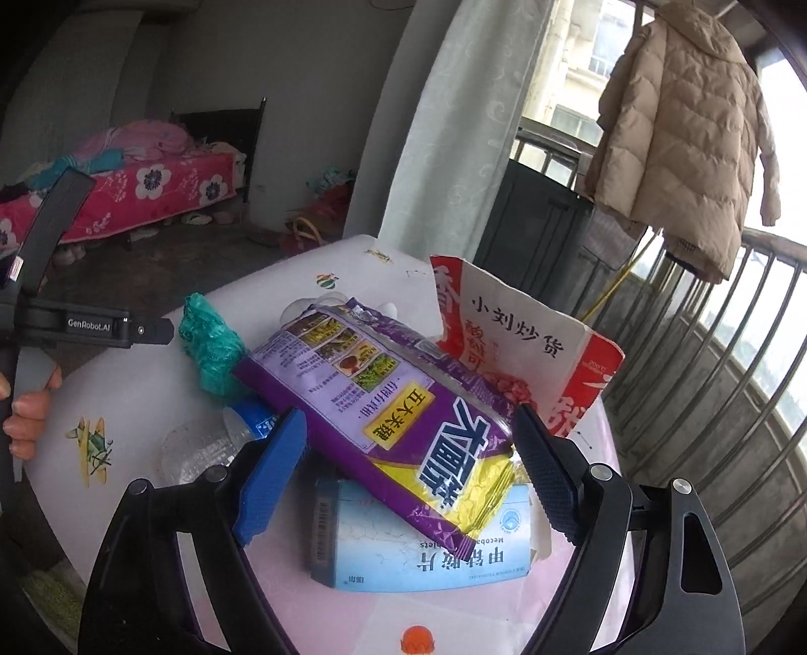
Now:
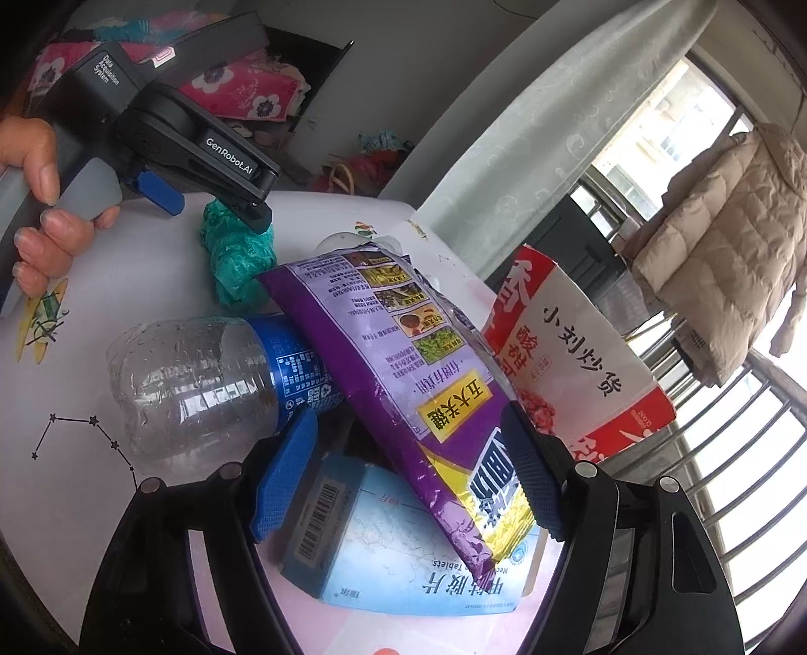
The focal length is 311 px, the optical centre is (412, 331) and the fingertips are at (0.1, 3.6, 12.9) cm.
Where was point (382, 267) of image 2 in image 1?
[319, 326]
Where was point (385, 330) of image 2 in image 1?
[328, 378]
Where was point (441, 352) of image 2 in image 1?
[379, 378]
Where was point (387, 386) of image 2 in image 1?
[333, 421]
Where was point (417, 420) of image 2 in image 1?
[363, 439]
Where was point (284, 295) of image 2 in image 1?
[251, 379]
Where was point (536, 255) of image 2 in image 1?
[447, 259]
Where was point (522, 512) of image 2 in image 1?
[486, 488]
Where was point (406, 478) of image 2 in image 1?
[364, 483]
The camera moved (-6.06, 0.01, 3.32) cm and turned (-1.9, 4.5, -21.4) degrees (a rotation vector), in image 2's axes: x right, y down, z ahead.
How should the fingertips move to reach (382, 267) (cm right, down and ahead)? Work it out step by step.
Same point in image 1: (319, 326)
Lens distortion: small
Without the rotation = (319, 326) rotated by (1.9, -4.5, 21.4) degrees = (302, 276)
Disparity in x = 302 − 382 = -80 px
Pixels from centre = 302 − 412 = -110 px
Depth = (focal length × move right − pixels from centre × move ahead) / disparity = (311 × (-6.06) − (-110) × 3.32) / (-80) = (-1884.66 − (-365.2)) / (-80) = -1519.46 / (-80) = 19.0 cm
Right of the camera = (x − centre x) × depth / focal length = (382 − 412) × 19.0 / 311 = -1.8 cm
Down from the camera = (y − centre y) × depth / focal length = (267 − 331) × 19.0 / 311 = -3.9 cm
Offset = (right, down, depth) − fingertips = (-1.8, -3.9, 19.0) − (0.1, 3.6, 12.9) = (-1.9, -7.5, 6.1) cm
Is that point where the fingertips would close? no
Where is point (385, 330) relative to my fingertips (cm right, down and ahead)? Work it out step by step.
Same point in image 1: (328, 378)
Lens distortion: small
Without the rotation = (328, 378) rotated by (1.9, -4.5, 21.4) degrees = (292, 330)
Disparity in x = 292 − 385 = -93 px
Pixels from centre = 292 − 412 = -120 px
Depth = (focal length × move right − pixels from centre × move ahead) / disparity = (311 × (-6.06) − (-120) × 3.32) / (-93) = (-1884.66 − (-398.4)) / (-93) = -1486.26 / (-93) = 16.0 cm
Right of the camera = (x − centre x) × depth / focal length = (385 − 412) × 16.0 / 311 = -1.4 cm
Down from the camera = (y − centre y) × depth / focal length = (330 − 331) × 16.0 / 311 = -0.1 cm
Offset = (right, down, depth) − fingertips = (-1.4, -0.1, 16.0) − (0.1, 3.6, 12.9) = (-1.5, -3.7, 3.1) cm
Is that point where the fingertips would close? no
